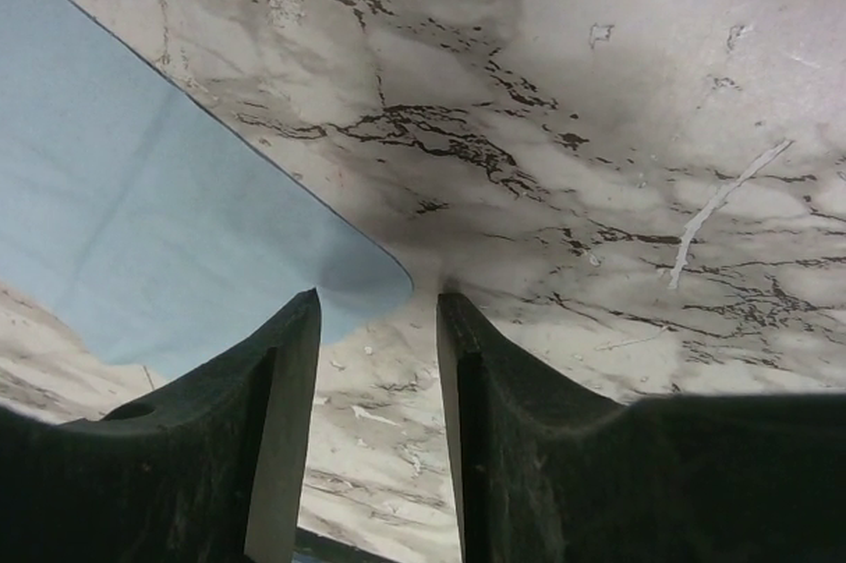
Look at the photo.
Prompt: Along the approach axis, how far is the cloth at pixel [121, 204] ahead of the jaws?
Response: 2.6 cm

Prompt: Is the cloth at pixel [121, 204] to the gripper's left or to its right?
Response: left

